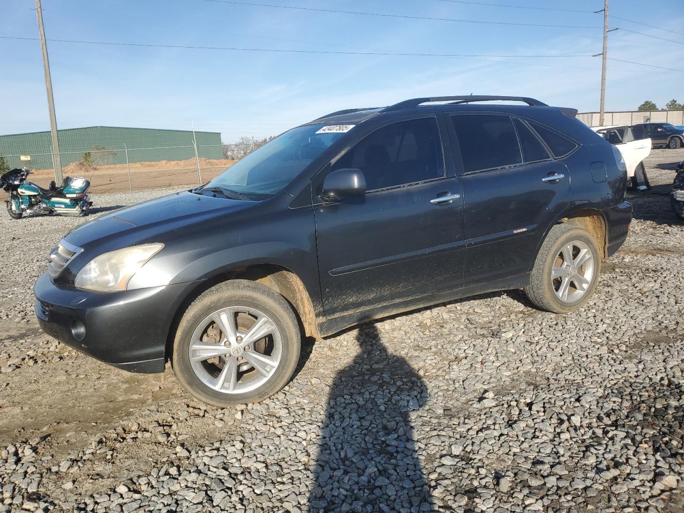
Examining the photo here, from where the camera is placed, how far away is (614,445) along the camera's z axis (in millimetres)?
2695

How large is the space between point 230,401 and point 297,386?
528 millimetres

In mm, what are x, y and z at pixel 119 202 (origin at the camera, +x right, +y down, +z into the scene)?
(-7762, -1896, 17469)

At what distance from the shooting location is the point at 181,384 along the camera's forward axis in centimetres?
316

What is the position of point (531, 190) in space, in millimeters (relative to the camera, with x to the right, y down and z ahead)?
(1611, -560, 4238)

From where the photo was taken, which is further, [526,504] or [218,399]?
[218,399]

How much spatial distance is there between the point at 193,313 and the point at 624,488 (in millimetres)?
2470

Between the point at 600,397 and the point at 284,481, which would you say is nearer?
the point at 284,481

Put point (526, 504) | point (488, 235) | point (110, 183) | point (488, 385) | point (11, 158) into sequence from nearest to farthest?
point (526, 504) < point (488, 385) < point (488, 235) < point (110, 183) < point (11, 158)

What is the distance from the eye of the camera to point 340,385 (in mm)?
3559

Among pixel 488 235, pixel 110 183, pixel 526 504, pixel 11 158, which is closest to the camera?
pixel 526 504

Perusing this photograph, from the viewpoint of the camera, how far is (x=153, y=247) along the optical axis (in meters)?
3.00

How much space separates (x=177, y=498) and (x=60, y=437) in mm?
1037

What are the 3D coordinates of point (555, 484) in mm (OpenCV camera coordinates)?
(1034, 1106, 2420)

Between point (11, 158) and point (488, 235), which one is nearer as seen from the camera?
point (488, 235)

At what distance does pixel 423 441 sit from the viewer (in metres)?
2.83

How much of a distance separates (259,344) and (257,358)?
0.19 m

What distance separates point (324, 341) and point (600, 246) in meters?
2.83

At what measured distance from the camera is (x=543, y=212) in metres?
4.31

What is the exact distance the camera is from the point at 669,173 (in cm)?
1543

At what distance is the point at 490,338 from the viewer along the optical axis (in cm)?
423

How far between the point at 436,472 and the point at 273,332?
135cm

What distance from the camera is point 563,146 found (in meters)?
4.57
